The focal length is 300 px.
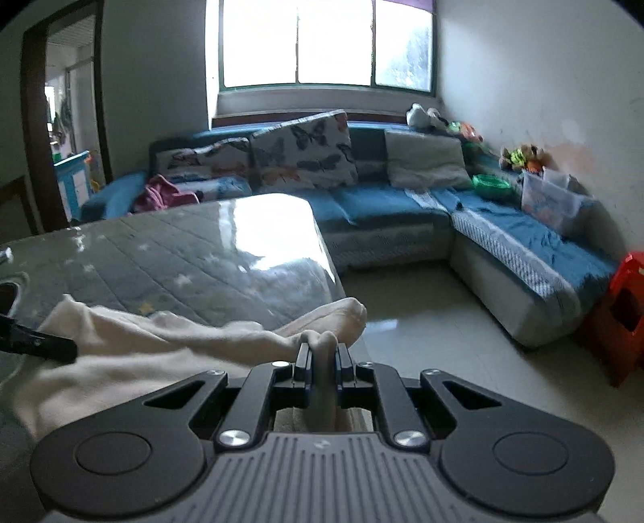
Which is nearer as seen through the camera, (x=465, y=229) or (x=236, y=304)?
(x=236, y=304)

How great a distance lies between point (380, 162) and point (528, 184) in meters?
0.996

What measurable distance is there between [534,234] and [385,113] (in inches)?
64.57

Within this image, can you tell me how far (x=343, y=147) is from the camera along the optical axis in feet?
5.715

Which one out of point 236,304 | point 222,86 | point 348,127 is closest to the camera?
point 236,304

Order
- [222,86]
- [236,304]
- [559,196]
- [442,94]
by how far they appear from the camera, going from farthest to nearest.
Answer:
[442,94]
[222,86]
[559,196]
[236,304]

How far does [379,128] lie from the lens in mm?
1845

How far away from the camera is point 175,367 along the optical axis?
6.97 inches

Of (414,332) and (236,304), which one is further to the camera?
(414,332)

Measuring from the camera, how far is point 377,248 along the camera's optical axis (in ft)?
4.833

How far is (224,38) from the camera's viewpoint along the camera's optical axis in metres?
1.873

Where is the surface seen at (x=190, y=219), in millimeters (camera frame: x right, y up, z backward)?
(-234, 102, -483)

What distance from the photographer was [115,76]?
129.0cm

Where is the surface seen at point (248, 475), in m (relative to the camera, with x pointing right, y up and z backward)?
(-0.014, -0.037, -0.046)

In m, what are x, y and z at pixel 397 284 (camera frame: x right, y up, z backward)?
(0.380, -0.036, -1.491)

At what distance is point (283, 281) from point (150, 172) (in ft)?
5.927

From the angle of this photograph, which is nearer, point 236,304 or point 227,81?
point 236,304

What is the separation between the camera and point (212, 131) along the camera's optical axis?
1.706m

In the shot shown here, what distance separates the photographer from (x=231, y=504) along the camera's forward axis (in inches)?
1.53

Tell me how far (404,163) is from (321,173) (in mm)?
580

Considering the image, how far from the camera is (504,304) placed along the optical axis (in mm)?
1145

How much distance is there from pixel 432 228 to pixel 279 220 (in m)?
1.193

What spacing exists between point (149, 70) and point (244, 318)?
2093 millimetres
